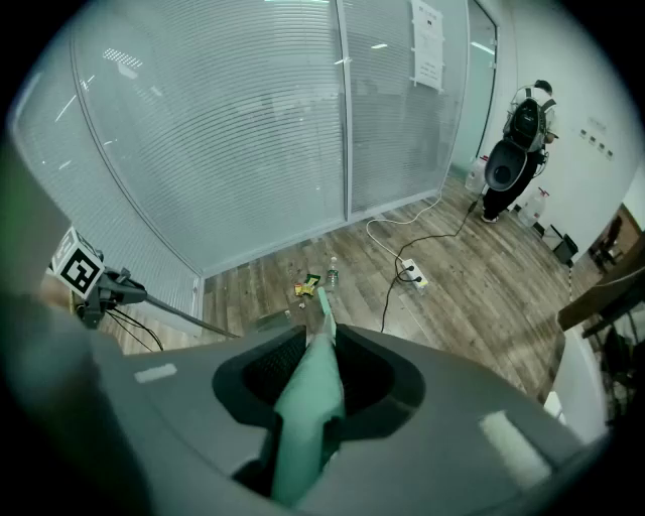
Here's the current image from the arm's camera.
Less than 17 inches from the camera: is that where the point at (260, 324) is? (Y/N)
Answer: N.
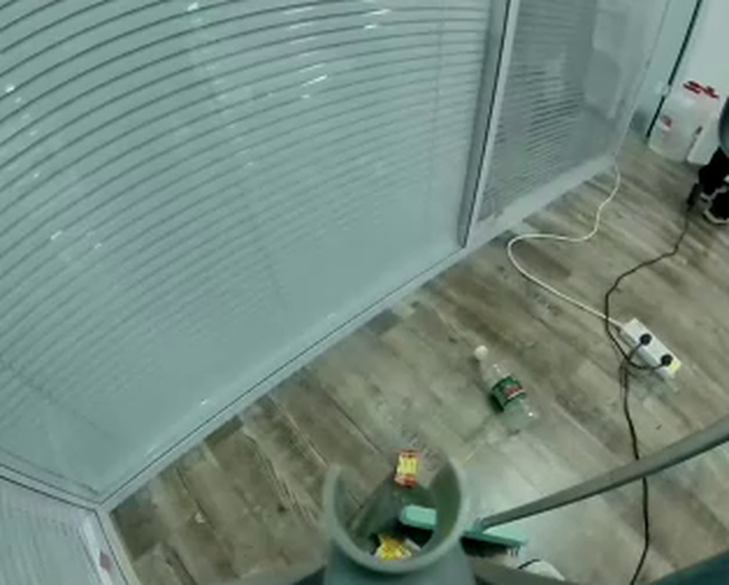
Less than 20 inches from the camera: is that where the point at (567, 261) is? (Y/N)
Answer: N.
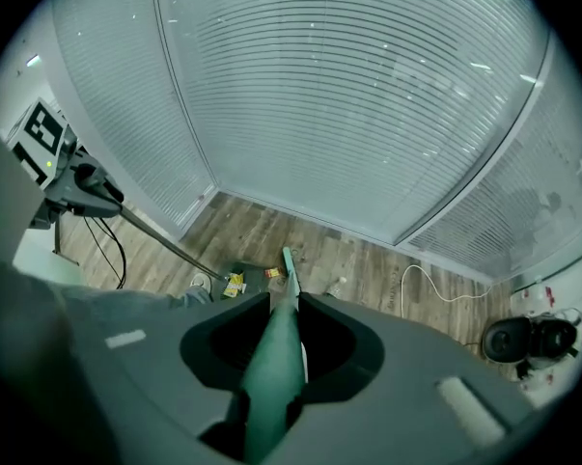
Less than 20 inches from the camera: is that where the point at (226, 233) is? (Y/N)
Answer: N.
